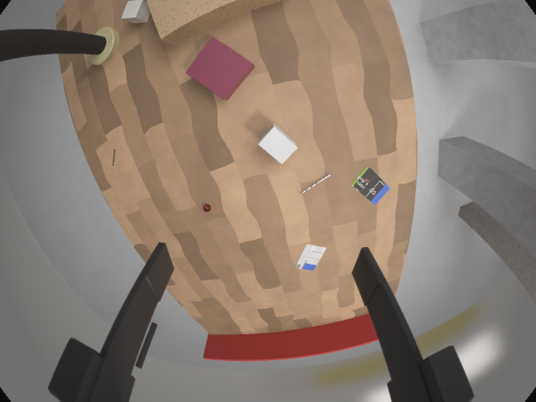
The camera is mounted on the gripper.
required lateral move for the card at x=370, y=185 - Right.
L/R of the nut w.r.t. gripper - Left.
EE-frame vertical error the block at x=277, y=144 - Up: 0.01 m.
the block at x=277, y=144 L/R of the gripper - Right.
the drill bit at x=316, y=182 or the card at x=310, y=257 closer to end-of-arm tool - The drill bit.
